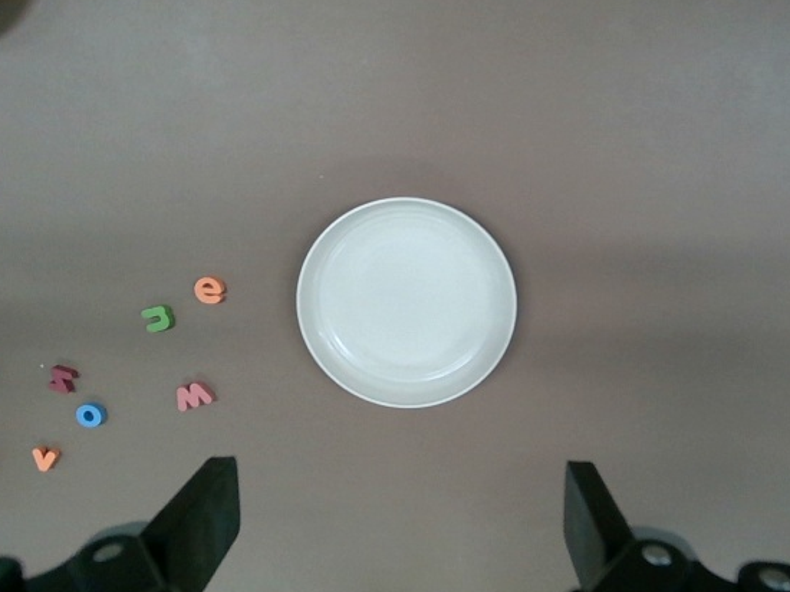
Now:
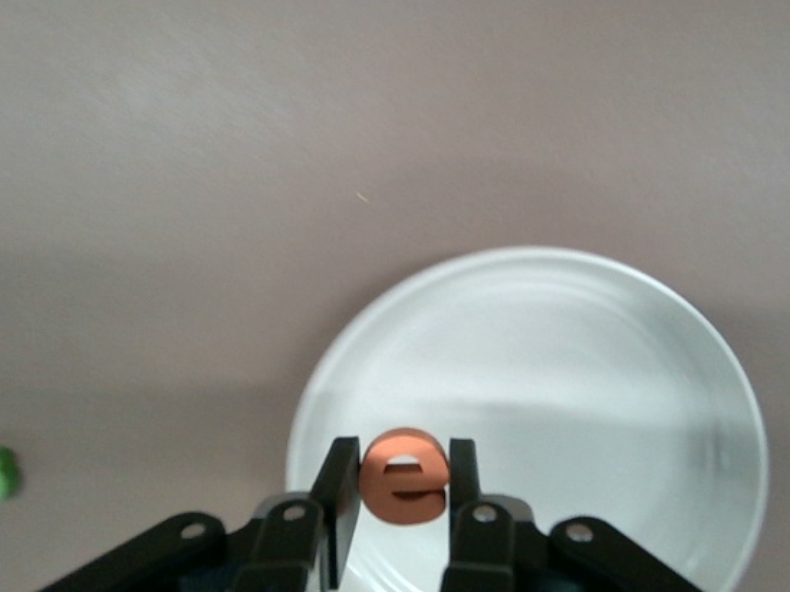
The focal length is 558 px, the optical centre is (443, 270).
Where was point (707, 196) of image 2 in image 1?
[487, 167]
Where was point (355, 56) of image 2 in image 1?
[312, 110]
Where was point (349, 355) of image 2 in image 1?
[319, 252]
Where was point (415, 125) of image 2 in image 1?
[343, 142]
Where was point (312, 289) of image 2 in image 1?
[301, 223]
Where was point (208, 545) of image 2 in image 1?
on the gripper
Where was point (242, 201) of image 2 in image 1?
[265, 183]
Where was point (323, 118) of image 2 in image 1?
[299, 141]
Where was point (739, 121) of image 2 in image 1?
[500, 129]
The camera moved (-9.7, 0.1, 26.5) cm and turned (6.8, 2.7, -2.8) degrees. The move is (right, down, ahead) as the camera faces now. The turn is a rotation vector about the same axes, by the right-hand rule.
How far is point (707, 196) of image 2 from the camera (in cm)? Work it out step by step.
Match in image 1: (487, 167)
Lens distortion: small
Corrected for the turn = (487, 167) rotated by (-6.8, -2.7, 2.8) degrees = (463, 236)
Shift in x = 463 - 707 = -244 px
Pixels from centre = 463 - 443 = 20 px
Depth = (focal length · move right - pixels from centre · move ahead) / shift = (558 · (-9.7) - 20 · 26.5) / (-244) = (-5412.6 - 530) / (-244) = -5942.6 / (-244) = 24.4 cm
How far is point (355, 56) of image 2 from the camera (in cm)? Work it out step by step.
Match in image 1: (312, 110)
Lens distortion: small
Corrected for the turn = (312, 110) rotated by (-6.8, -2.7, 2.8) degrees = (294, 171)
Shift in y = 171 - 56 = 115 px
Pixels from centre = 171 - 270 = -99 px
Depth = (focal length · move down - pixels from centre · move ahead) / shift = (558 · 0.1 - (-99) · 26.5) / 115 = (55.8 - (-2623.5)) / 115 = 2679.3 / 115 = 23.3 cm
